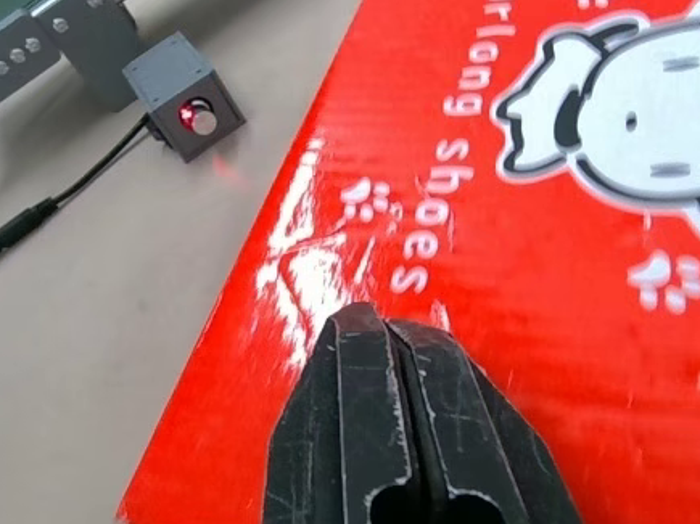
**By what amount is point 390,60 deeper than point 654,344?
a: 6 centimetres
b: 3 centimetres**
a

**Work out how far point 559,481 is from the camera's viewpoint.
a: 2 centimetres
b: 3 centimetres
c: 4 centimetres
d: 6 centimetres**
d

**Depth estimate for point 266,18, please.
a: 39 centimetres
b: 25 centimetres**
a

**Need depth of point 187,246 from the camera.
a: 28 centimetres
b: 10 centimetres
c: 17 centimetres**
a

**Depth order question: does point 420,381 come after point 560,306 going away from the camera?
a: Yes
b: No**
b

